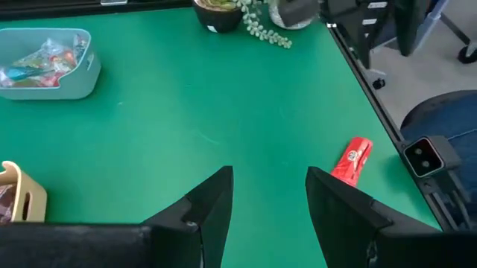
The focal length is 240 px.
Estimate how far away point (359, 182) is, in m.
0.323
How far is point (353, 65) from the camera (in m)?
0.434
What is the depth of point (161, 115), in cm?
36.7
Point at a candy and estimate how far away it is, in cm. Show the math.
Position in the image: (351, 161)
Opposite edges: (343, 153), (363, 164)
Apparent size = √((363 - 343)² + (164 - 153)²) = 23 px
True size ≈ 2.9 cm
Distance from the camera = focal length × true size / apparent size = 240 × 2.9 / 23 = 30.3 cm
